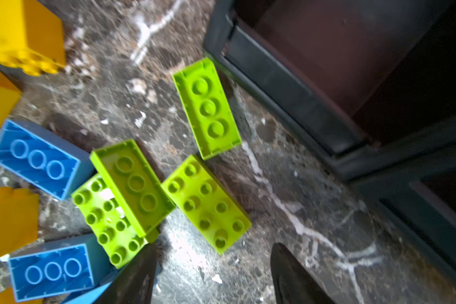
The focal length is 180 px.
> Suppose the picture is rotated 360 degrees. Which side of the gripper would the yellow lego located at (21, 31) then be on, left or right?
left
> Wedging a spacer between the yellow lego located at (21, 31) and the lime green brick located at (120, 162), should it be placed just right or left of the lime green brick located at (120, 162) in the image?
left
